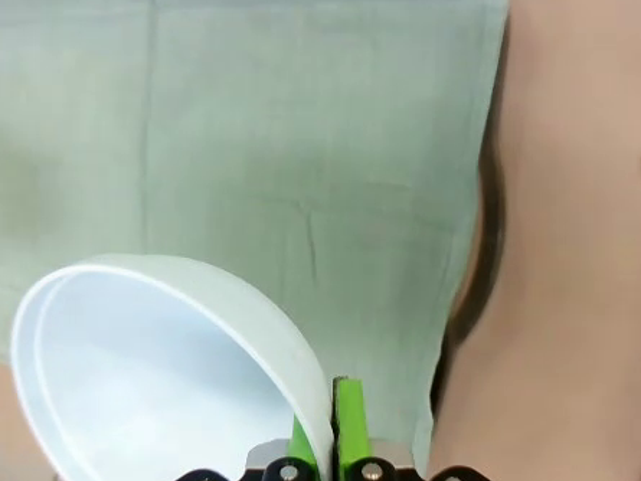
- Distance of the tilted bowl at pixel (151, 373) from the lens (millimetres)? A rough figure will do. Tell me briefly.
- Depth: 161 millimetres.
- How far back from the lens is the green mat at pixel (229, 114) (millimetres)? A rough figure will do. Tell me briefly.
- It's roughly 296 millimetres from the lens.
- what is distance of the point at (225, 107) to the camera
Use millimetres. A rough figure will do. Tell me briefly.
- Looks like 296 millimetres.
- What's the distance to the point at (486, 74) from the camera position (millimetres)? A rough figure will do. Tell me briefly.
- It's roughly 238 millimetres from the lens.
- What distance is the point at (411, 22) from the camera at (millimetres)? A rough figure will do. Tell me briefly.
- The depth is 251 millimetres.
- distance camera the point at (54, 196)
Use millimetres. A rough figure will do. Tell me briefly.
- Approximately 343 millimetres.
